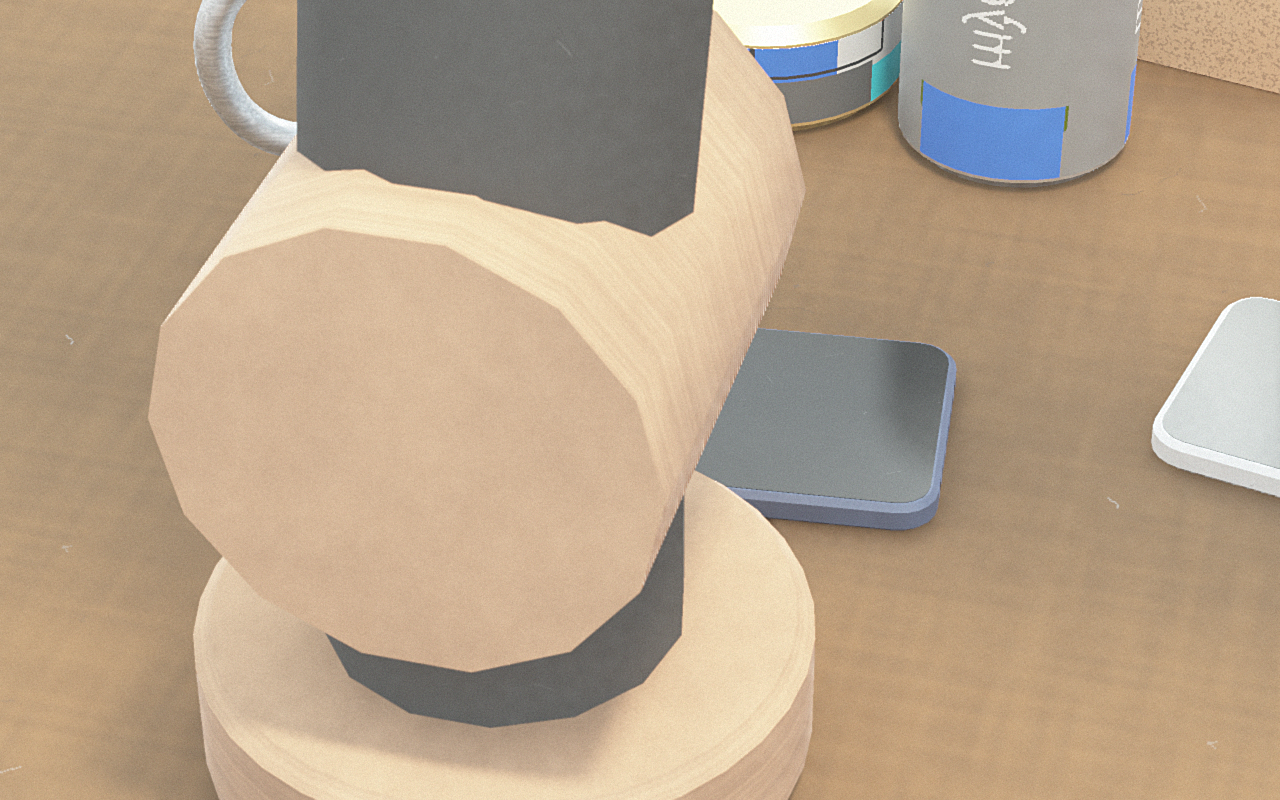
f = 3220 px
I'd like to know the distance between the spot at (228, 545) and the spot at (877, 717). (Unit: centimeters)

16.6 cm

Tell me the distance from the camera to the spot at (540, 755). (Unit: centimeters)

66.1 cm

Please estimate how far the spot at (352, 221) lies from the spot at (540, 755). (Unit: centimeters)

13.5 cm

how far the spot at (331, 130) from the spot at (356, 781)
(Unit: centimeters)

14.0 cm

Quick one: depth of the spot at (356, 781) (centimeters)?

65.5 cm

